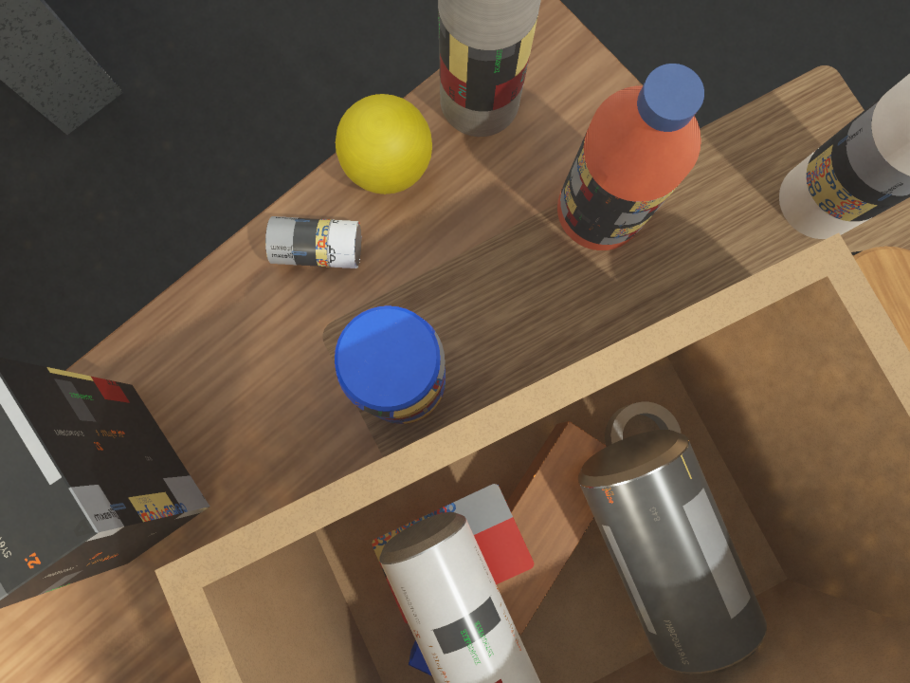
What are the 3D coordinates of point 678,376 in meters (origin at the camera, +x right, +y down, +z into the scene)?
(0.157, 0.024, 0.496)

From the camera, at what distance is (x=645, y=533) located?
1.226 ft

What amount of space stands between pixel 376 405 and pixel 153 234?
4.266ft

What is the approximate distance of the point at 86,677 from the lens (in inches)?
18.32

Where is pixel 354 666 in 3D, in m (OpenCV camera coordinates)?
(-0.059, 0.192, 0.417)

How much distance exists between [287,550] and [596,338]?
0.25m

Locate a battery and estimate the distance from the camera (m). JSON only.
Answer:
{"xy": [313, 242], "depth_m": 0.479}

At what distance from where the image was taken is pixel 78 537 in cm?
32.7

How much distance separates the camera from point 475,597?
37.4 cm

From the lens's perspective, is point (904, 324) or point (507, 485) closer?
point (904, 324)

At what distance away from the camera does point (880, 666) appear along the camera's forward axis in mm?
328

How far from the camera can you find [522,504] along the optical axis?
430mm

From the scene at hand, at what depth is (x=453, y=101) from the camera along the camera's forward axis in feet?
1.60

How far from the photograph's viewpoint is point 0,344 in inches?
57.18

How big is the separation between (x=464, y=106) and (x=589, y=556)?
0.32 metres

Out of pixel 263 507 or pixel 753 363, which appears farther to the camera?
pixel 263 507

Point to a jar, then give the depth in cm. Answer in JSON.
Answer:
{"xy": [391, 364], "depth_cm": 37.0}

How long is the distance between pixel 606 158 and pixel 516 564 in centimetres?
24.1

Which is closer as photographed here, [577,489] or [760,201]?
[577,489]
